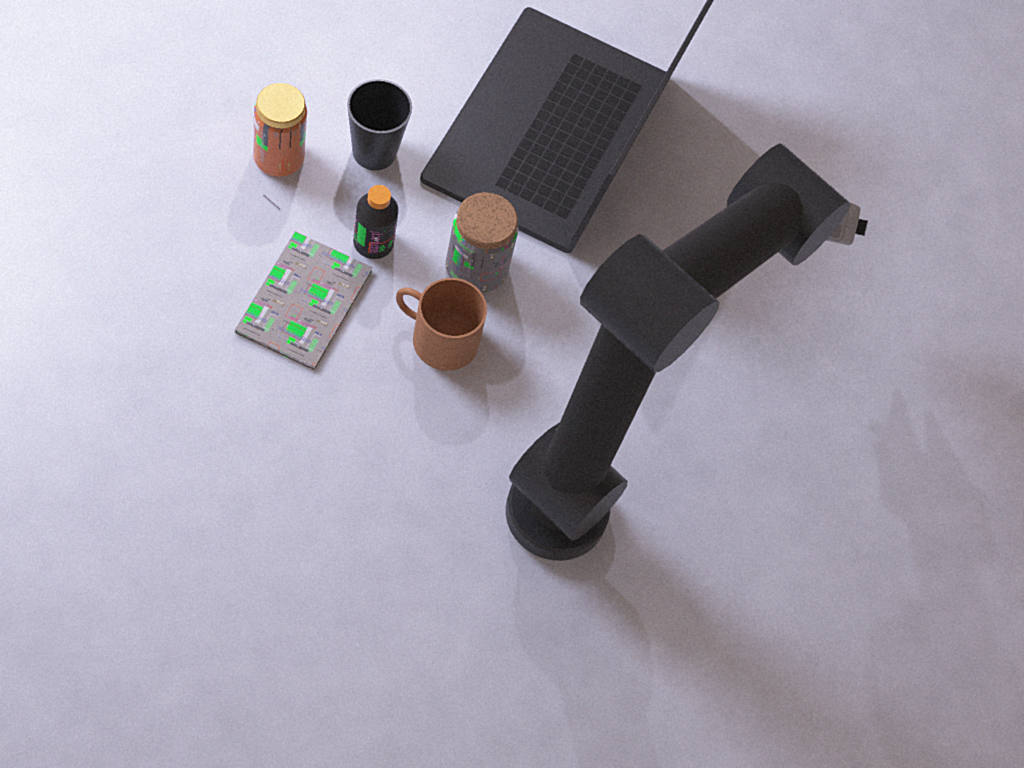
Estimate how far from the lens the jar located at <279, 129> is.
2.63 m

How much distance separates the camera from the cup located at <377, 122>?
2.76 m

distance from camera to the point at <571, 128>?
2.82 m

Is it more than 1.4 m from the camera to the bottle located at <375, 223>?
Yes

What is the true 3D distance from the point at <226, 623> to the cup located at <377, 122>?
0.76 m

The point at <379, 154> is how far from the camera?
2.71 m

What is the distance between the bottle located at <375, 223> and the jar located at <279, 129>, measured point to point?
0.18 m

